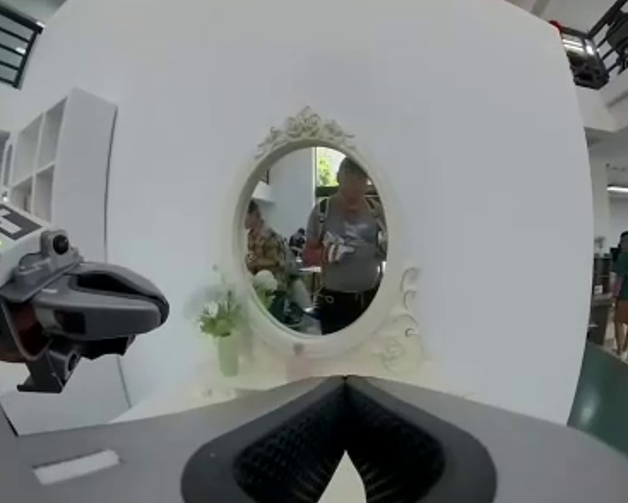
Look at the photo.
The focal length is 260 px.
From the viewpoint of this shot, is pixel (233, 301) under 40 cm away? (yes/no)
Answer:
No
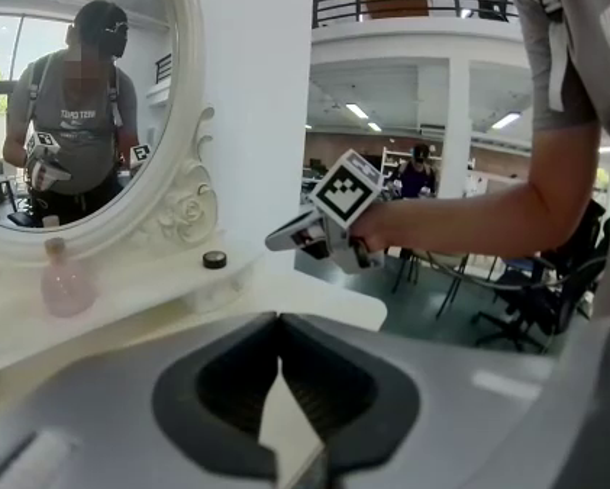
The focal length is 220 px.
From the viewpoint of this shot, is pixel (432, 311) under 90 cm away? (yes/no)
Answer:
No
